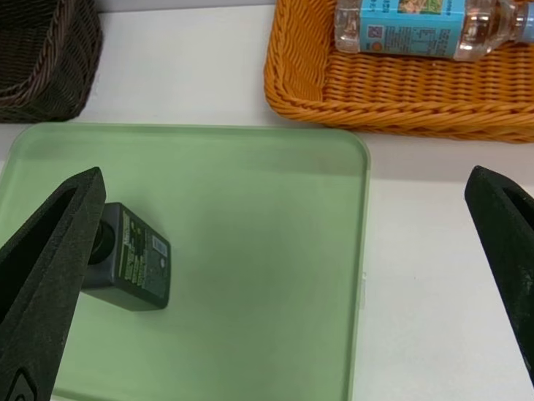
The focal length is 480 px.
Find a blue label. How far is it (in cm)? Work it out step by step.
Pixel: (412, 12)
Endpoints: (360, 12), (463, 18)
Size in the image = sqrt((463 - 360)^2 + (18 - 12)^2) = 103 px
Real size ≈ 8.4 cm
Depth = focal length * real size / size in the image = 480 * 8.4 / 103 = 39.1 cm
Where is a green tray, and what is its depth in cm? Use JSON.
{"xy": [227, 365], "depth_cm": 38.7}
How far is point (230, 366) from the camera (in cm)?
38.6
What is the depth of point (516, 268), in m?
0.092
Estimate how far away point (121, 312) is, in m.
0.427
